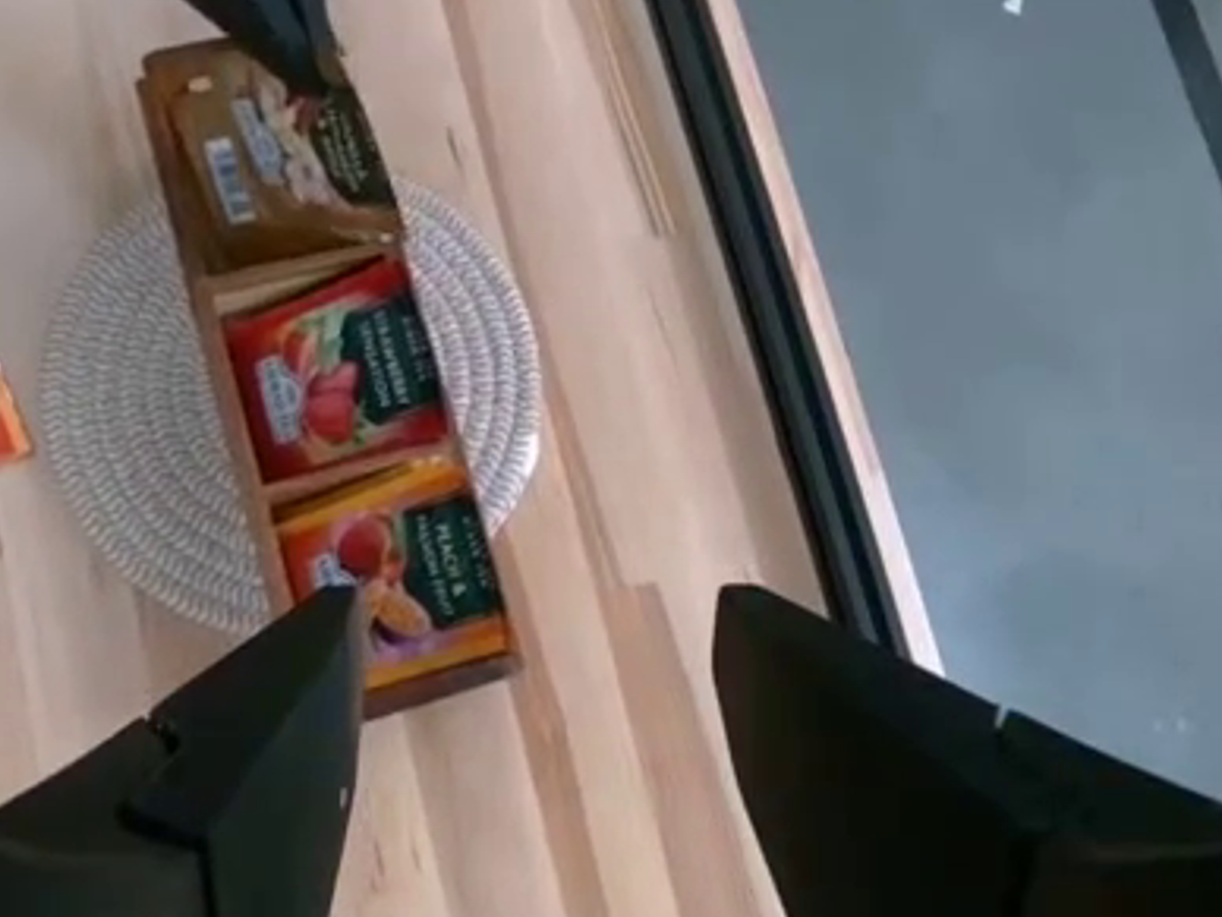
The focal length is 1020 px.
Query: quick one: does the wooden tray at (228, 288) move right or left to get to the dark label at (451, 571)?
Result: Right.
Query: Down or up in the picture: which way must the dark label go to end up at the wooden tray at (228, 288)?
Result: Up.
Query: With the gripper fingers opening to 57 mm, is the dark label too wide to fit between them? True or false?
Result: False.
